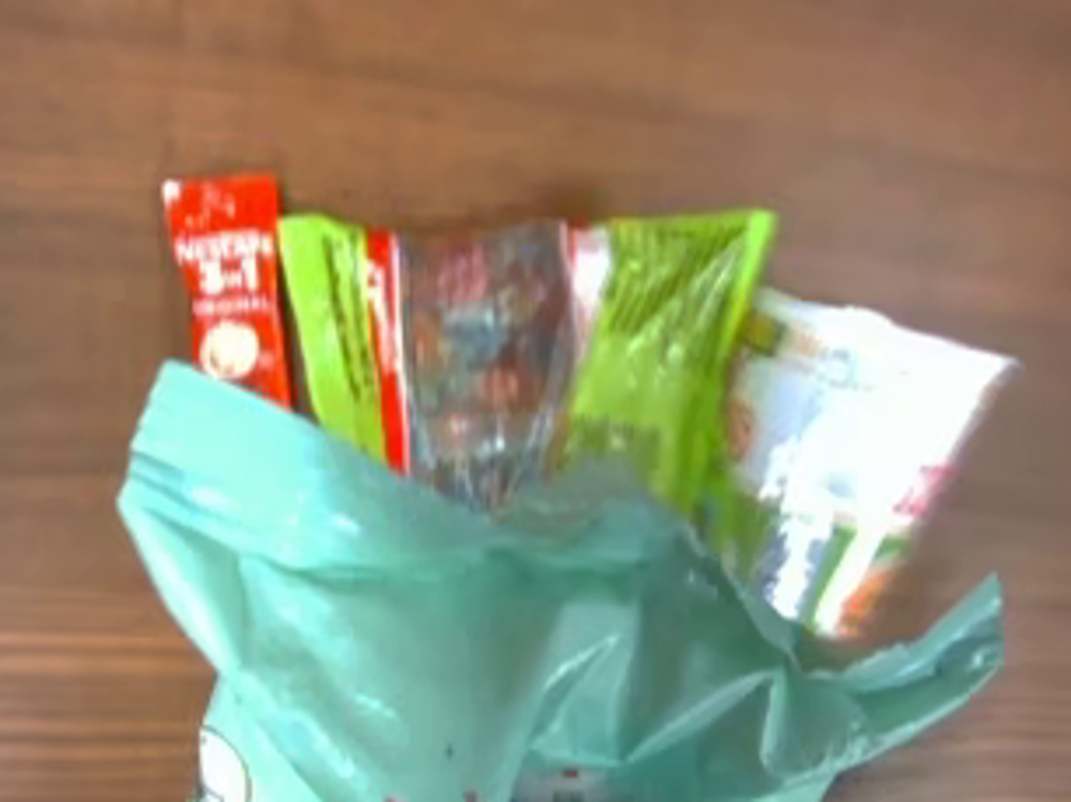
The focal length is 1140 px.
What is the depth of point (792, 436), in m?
0.435
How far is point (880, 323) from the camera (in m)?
0.445
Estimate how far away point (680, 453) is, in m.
0.420
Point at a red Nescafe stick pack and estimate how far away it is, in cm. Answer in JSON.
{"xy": [222, 208], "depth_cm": 35.6}
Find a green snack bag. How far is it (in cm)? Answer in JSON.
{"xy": [670, 267], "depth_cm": 40.5}
